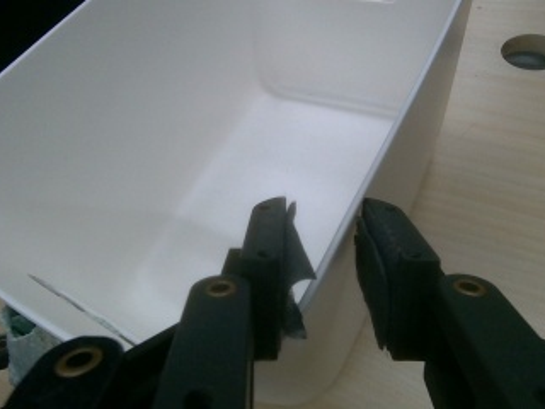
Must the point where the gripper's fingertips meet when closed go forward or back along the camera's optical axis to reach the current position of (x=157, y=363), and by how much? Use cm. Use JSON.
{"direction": "back", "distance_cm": 4.6}

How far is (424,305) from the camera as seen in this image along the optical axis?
7.2 centimetres

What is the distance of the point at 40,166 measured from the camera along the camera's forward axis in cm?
20.7

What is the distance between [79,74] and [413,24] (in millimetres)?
211

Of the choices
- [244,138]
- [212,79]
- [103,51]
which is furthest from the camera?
[244,138]

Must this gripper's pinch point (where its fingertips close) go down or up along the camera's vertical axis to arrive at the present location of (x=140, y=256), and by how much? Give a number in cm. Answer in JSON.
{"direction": "down", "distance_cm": 2.9}

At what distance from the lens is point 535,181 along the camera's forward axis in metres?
0.246

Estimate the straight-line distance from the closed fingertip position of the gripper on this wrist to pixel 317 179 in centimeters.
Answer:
17.1

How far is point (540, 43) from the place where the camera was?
31.6 centimetres

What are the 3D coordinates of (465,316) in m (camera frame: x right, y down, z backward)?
(0.032, 0.019, -0.060)

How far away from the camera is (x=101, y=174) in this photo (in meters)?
0.237

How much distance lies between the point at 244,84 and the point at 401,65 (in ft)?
0.430

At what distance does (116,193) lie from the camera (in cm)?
24.8

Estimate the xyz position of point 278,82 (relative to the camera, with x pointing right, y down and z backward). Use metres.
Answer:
(0.006, -0.108, -0.329)

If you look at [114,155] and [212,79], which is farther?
[212,79]

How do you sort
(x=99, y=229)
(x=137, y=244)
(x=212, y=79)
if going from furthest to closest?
1. (x=212, y=79)
2. (x=137, y=244)
3. (x=99, y=229)

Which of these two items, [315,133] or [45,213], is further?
[315,133]

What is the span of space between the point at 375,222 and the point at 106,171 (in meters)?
0.201

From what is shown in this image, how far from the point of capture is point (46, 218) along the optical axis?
0.214 m

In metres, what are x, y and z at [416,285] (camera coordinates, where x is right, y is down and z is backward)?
(0.028, 0.016, -0.071)

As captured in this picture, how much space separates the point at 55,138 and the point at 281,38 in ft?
0.606

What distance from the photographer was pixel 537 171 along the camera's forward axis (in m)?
0.249

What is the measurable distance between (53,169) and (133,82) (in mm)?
74

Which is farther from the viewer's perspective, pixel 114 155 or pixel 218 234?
pixel 218 234

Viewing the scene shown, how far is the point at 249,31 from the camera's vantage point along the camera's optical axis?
30.5 centimetres

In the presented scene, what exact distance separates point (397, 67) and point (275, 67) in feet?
0.346

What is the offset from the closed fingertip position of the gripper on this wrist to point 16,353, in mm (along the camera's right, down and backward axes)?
(-122, 54, -48)
